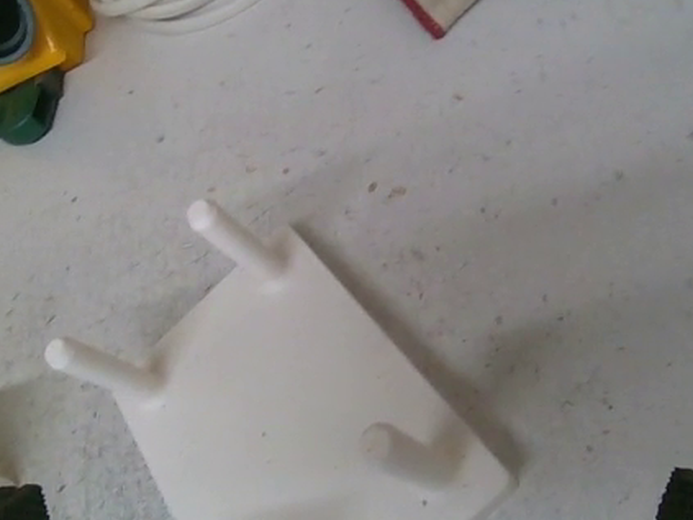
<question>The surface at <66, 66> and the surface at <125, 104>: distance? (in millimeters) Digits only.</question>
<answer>74</answer>
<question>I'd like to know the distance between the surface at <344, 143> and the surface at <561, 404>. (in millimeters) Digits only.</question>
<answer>170</answer>
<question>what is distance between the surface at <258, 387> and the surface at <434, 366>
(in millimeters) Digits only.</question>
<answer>77</answer>
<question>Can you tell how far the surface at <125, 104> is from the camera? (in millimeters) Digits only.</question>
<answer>427</answer>
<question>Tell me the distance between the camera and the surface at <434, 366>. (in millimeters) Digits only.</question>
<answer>260</answer>
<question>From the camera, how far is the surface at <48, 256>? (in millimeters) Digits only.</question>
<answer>394</answer>
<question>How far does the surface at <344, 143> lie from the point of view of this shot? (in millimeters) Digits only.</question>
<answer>332</answer>
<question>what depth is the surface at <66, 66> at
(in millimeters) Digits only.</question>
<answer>462</answer>
